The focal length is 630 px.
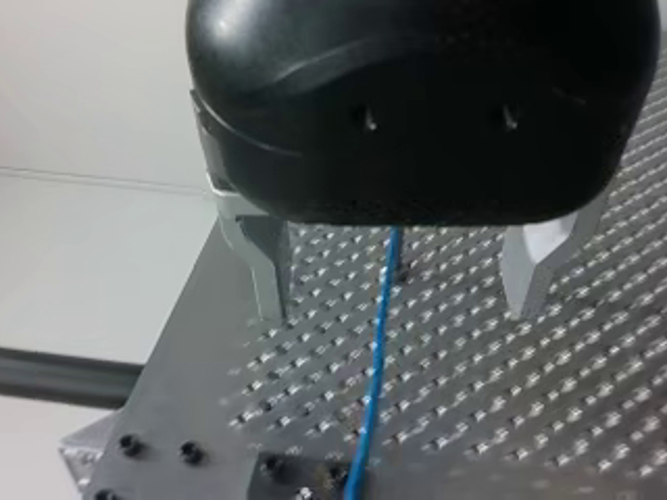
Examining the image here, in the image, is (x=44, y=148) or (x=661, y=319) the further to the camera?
(x=44, y=148)

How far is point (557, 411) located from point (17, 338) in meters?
1.173

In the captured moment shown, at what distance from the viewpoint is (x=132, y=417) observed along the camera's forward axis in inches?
12.91

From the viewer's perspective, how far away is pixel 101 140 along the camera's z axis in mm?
1565

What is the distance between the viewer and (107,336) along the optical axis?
1252mm

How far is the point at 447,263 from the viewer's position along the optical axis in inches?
16.86

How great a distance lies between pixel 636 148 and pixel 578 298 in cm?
22.0

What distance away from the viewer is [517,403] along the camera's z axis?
0.338 metres

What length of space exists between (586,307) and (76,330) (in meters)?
1.100

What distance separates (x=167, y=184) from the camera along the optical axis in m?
1.611

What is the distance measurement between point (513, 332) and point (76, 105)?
54.77 inches

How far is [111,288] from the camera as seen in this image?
1.353 metres

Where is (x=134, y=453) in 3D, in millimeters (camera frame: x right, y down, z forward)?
(-97, 100, 311)

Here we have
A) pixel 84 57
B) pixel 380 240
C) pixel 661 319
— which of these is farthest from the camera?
pixel 84 57

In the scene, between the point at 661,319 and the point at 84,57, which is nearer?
the point at 661,319

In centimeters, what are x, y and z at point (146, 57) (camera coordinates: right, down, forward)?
(-40.2, -41.6, 139.9)

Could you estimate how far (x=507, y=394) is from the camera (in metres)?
0.342
